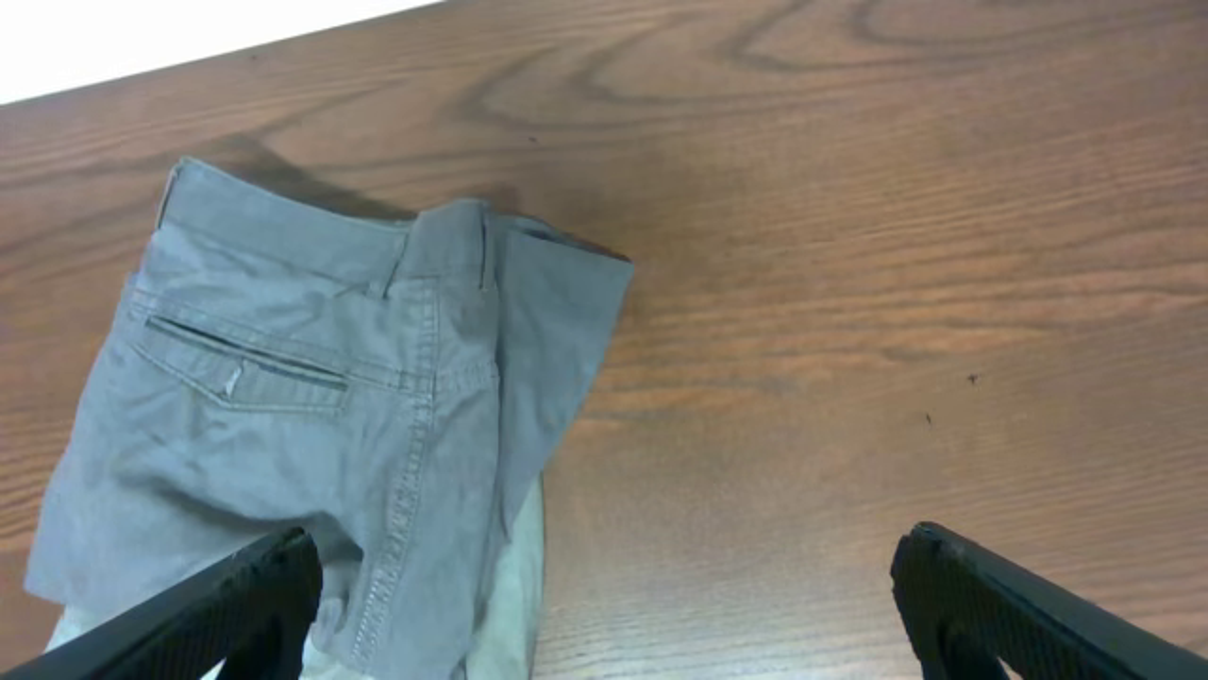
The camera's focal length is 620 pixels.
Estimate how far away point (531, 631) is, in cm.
35.8
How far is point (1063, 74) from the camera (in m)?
0.42
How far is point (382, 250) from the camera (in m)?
0.36
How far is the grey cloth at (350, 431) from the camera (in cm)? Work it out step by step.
True size: about 25.2 cm
Opposite edges: (106, 341), (524, 496)
Size in the image = sqrt((524 - 106)^2 + (496 - 341)^2) = 446 px
Depth = focal length * true size / size in the image = 620 * 25.2 / 446 = 35.0 cm
